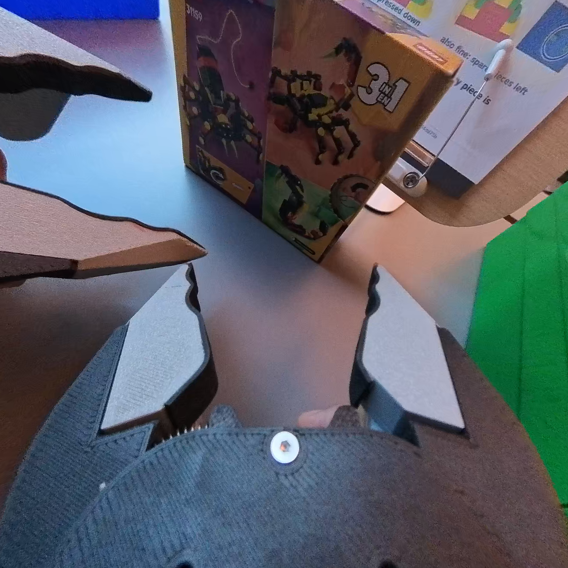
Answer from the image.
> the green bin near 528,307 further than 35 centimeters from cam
No.
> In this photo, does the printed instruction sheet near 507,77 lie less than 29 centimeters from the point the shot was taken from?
Yes.
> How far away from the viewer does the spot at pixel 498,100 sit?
16.5 centimeters.
